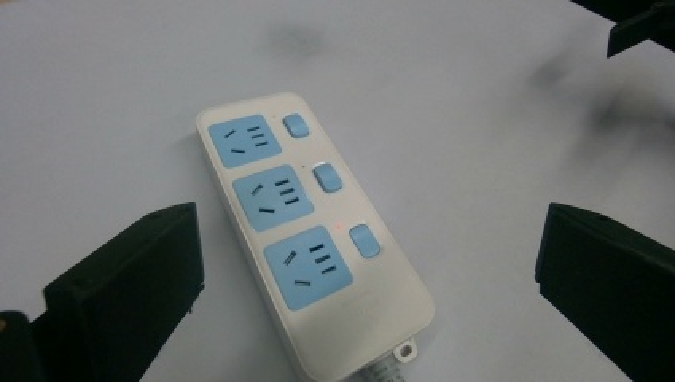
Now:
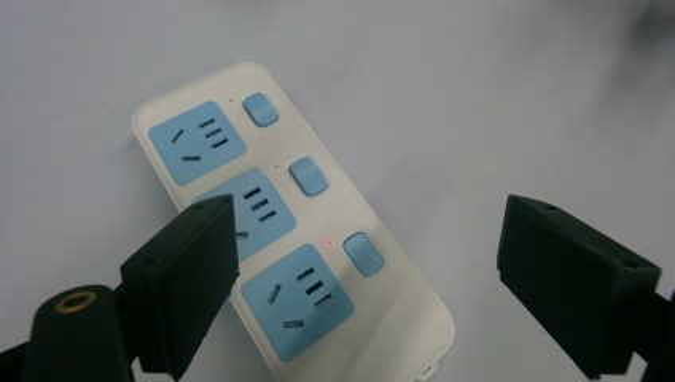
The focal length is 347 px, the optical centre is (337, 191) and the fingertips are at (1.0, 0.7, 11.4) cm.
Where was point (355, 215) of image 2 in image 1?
[361, 211]
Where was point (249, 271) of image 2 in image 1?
[271, 238]
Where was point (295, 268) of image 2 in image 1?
[309, 241]
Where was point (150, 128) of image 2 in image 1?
[209, 125]
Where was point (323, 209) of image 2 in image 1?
[337, 203]
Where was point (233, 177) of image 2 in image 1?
[268, 169]
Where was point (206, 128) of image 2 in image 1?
[252, 132]
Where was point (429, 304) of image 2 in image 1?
[414, 288]
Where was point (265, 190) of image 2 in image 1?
[292, 182]
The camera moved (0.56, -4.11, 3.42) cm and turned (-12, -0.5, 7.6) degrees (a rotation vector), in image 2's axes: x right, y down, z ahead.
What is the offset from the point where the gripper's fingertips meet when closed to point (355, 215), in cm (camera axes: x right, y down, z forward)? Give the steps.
Match in image 1: (361, 211)
Lens distortion: small
Corrected for the turn = (361, 211) rotated by (12, 0.5, -7.6) degrees = (362, 134)
Disparity in y = 134 - 215 = -81 px
Pixels from centre = 134 - 191 = -57 px
Depth = (focal length × move down - pixels from centre × move ahead) / disparity = (347 × (-4.11) - (-57) × 3.42) / (-81) = (-1426.17 - (-194.94)) / (-81) = -1231.23 / (-81) = 15.2 cm
Right of the camera = (x - centre x) × depth / focal length = (355 - 337) × 15.2 / 347 = 0.8 cm
Down from the camera = (y - centre y) × depth / focal length = (215 - 191) × 15.2 / 347 = 1.1 cm
From the fingertips = (right, down, depth) - fingertips = (0.8, 1.1, 15.2) - (1.0, 0.7, 11.4) = (-0.2, 0.4, 3.8) cm
Would closing now pinch that exact spot? no
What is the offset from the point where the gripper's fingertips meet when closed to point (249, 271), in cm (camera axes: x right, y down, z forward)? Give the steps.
Match in image 1: (271, 238)
Lens distortion: small
Corrected for the turn = (271, 238) rotated by (12, 0.5, -7.6) degrees = (277, 173)
Disparity in y = 173 - 271 = -98 px
Pixels from centre = 173 - 191 = -18 px
Depth = (focal length × move down - pixels from centre × move ahead) / disparity = (347 × (-4.11) - (-18) × 3.42) / (-98) = (-1426.17 - (-61.56)) / (-98) = -1364.61 / (-98) = 13.9 cm
Right of the camera = (x - centre x) × depth / focal length = (249 - 337) × 13.9 / 347 = -3.5 cm
Down from the camera = (y - centre y) × depth / focal length = (271 - 191) × 13.9 / 347 = 3.2 cm
From the fingertips = (right, down, depth) - fingertips = (-3.5, 3.2, 13.9) - (1.0, 0.7, 11.4) = (-4.5, 2.5, 2.5) cm
Would closing now pinch that exact spot? no
